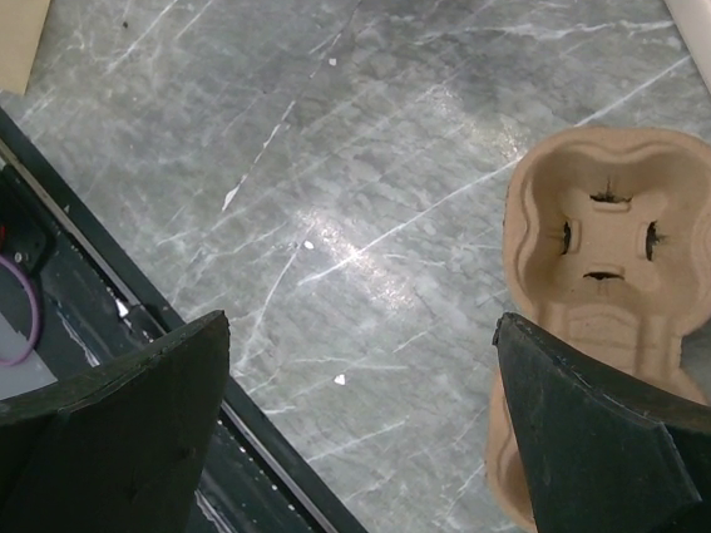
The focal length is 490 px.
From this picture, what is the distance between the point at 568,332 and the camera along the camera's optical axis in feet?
0.807

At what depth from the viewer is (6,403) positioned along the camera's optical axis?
84 mm

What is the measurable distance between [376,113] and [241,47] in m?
0.142

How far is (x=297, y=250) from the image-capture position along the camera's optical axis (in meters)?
0.395

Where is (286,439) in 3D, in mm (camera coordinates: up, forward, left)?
(-140, 402, 55)

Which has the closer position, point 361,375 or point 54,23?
point 361,375

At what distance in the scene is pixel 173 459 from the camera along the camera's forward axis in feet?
0.365

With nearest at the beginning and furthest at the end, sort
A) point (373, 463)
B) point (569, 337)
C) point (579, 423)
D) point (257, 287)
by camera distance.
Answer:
point (579, 423), point (569, 337), point (373, 463), point (257, 287)

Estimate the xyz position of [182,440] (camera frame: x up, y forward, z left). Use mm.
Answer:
(-40, 116, 40)

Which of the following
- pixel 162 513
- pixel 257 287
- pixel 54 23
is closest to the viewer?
pixel 162 513

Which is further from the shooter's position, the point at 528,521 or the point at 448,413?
the point at 448,413

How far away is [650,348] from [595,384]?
0.584ft

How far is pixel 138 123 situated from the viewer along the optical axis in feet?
1.534

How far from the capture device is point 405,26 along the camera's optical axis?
35.4 cm

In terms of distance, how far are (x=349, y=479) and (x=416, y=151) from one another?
0.828 ft

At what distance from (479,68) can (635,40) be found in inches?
3.78

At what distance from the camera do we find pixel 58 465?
0.073 m

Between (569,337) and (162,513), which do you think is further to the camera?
(569,337)

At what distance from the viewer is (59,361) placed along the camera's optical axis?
51.1 centimetres

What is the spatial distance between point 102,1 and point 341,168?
1.042ft

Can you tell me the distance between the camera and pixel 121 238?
479mm

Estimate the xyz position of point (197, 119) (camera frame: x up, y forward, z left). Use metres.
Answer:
(0.129, 0.437, 0.138)

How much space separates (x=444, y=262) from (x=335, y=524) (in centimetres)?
22.4
